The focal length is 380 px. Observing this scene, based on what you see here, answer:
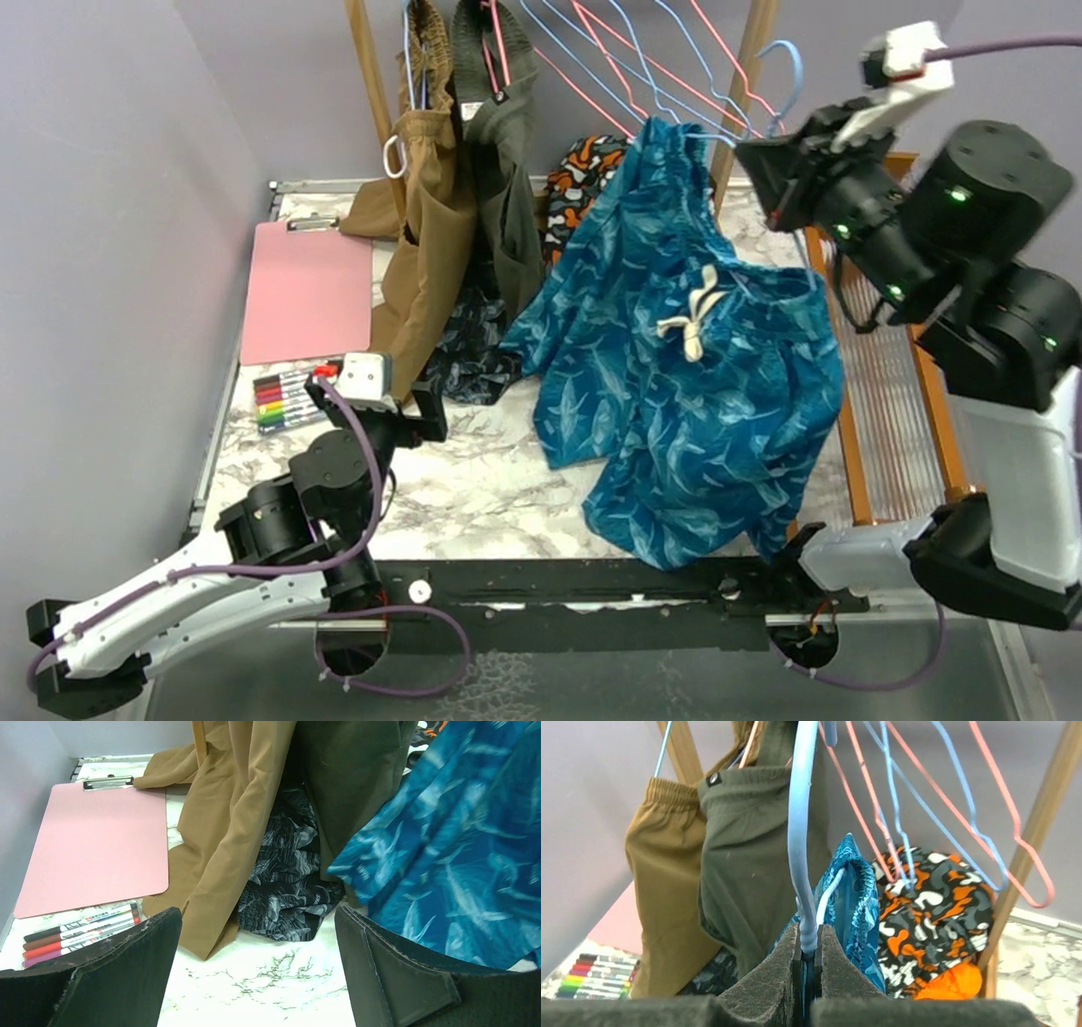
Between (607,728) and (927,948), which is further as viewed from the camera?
(607,728)

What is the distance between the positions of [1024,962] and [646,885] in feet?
2.193

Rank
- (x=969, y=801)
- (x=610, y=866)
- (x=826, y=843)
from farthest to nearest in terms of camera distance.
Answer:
(x=610, y=866)
(x=826, y=843)
(x=969, y=801)

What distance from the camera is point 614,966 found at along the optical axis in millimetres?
783

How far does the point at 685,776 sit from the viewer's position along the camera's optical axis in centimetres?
59.9

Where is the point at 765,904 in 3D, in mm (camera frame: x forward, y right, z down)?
(546, -65, 45)

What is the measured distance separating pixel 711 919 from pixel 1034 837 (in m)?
0.407

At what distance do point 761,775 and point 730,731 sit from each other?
42.4 cm

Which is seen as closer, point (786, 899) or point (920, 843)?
point (786, 899)

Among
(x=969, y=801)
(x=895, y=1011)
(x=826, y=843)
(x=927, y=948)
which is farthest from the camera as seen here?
(x=826, y=843)

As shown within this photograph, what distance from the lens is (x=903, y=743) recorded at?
62.9cm

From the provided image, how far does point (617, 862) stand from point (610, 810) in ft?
0.429

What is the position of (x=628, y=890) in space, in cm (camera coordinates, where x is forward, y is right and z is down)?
(93.4, -44.6, 4.1)

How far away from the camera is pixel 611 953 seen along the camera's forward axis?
0.812 meters

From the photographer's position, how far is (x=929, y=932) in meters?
0.595

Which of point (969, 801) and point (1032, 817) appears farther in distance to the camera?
point (969, 801)

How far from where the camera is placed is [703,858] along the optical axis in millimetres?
397

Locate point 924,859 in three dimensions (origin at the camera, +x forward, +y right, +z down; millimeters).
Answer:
(713, 217, -28)

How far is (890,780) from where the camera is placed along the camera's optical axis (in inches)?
27.34

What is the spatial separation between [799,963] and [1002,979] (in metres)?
0.698

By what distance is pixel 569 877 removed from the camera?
83.0 cm

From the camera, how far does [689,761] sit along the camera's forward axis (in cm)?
59.6

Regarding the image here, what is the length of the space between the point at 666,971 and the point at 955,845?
572mm
